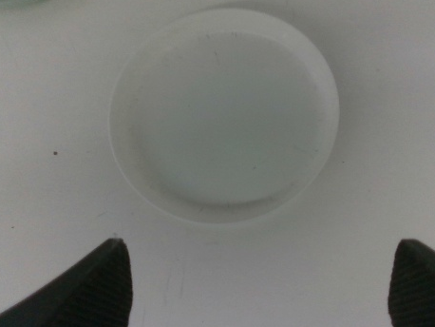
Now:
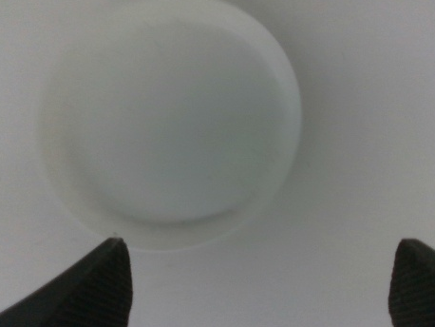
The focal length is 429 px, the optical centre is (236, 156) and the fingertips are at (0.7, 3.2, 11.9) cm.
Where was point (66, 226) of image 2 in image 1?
[127, 201]
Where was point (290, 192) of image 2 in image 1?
[324, 185]
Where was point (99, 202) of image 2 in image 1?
[157, 182]
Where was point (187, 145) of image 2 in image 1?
[236, 139]
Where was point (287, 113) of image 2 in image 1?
[326, 115]
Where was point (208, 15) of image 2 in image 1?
[261, 29]
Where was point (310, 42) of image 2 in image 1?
[350, 56]
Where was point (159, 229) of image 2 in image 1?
[207, 209]
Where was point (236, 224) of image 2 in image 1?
[275, 210]
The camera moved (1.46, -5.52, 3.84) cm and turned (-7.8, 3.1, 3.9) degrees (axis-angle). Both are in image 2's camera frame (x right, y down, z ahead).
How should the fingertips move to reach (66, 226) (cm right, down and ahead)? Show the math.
Match in image 1: (127, 201)
Lens distortion: small
Corrected for the turn = (127, 201) rotated by (7.8, -3.1, -3.9) degrees = (104, 151)
Parallax in y = 151 - 226 = -75 px
Pixels from centre = 151 - 156 = -5 px
Depth = (focal length · move down - pixels from centre · move ahead) / parallax = (429 · (-5.52) - (-5) · 3.84) / (-75) = (-2368.08 - (-19.2)) / (-75) = -2348.88 / (-75) = 31.3 cm
Right of the camera = (x - centre x) · depth / focal length = (66 - 236) · 31.3 / 429 = -12.4 cm
Down from the camera = (y - centre y) · depth / focal length = (226 - 156) · 31.3 / 429 = 5.1 cm
Offset = (right, down, depth) - fingertips = (-12.4, 5.1, 31.3) - (0.7, 3.2, 11.9) = (-13.1, 1.9, 19.4) cm
Would the fingertips close on that exact spot? no
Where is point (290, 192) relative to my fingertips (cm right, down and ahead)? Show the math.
Match in image 1: (324, 185)
Lens distortion: small
Corrected for the turn = (324, 185) rotated by (7.8, -3.1, -3.9) degrees = (300, 121)
Parallax in y = 121 - 192 = -71 px
Pixels from centre = 121 - 156 = -35 px
Depth = (focal length · move down - pixels from centre · move ahead) / parallax = (429 · (-5.52) - (-35) · 3.84) / (-71) = (-2368.08 - (-134.4)) / (-71) = -2233.68 / (-71) = 31.5 cm
Right of the camera = (x - centre x) · depth / focal length = (290 - 236) · 31.5 / 429 = 4.0 cm
Down from the camera = (y - centre y) · depth / focal length = (192 - 156) · 31.5 / 429 = 2.6 cm
Offset = (right, down, depth) - fingertips = (4.0, 2.6, 31.5) - (0.7, 3.2, 11.9) = (3.3, -0.6, 19.6) cm
Would the fingertips close on that exact spot? no
